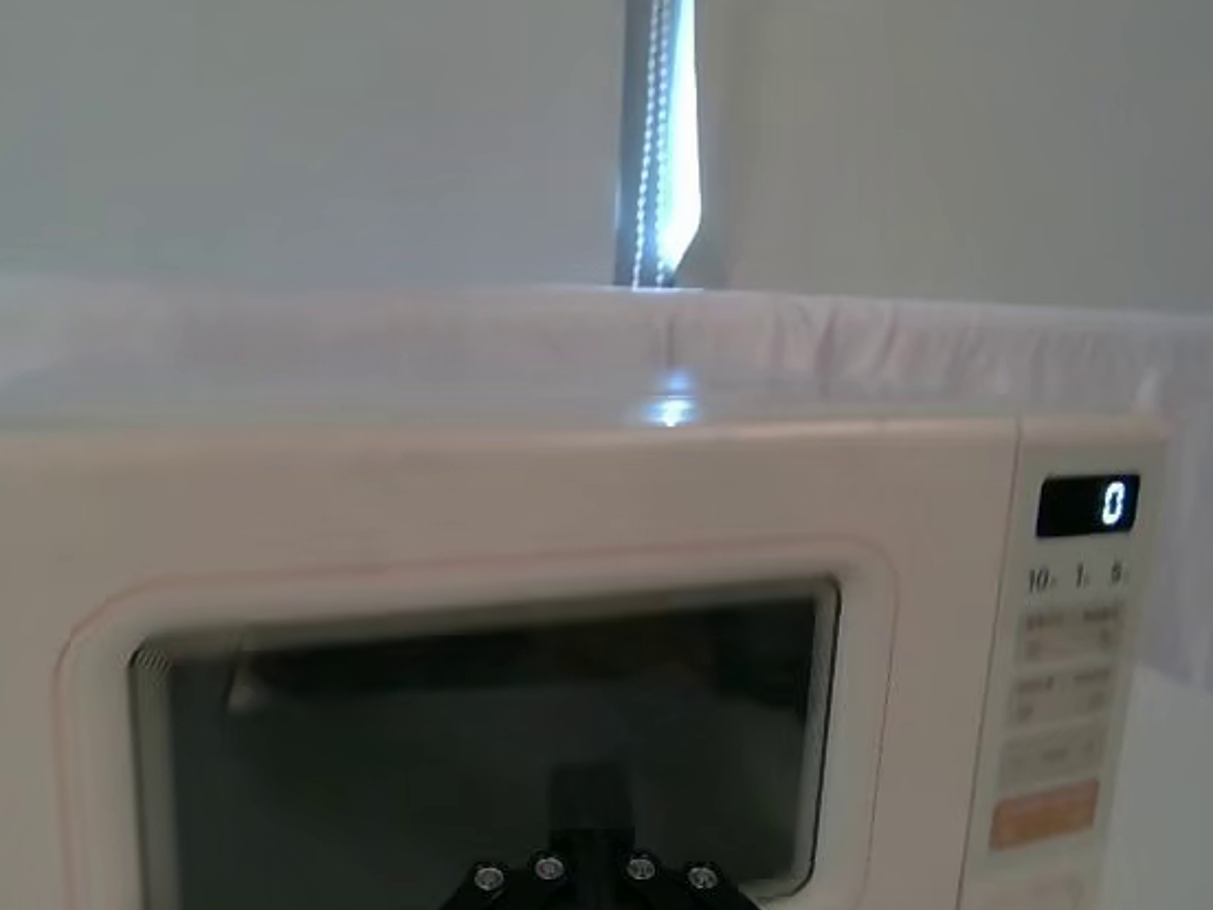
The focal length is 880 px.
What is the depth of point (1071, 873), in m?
0.37
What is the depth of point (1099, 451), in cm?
33.0
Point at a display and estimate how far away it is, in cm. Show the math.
Pixel: (1082, 506)
Endpoints: (1087, 475), (1090, 532)
Apparent size = √((1090 − 1087)² + (532 − 475)²) = 57 px
True size ≈ 2.3 cm
Distance = focal length × true size ÷ apparent size = 880 × 2.3 ÷ 57 = 35.5 cm
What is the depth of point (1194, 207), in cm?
105.5
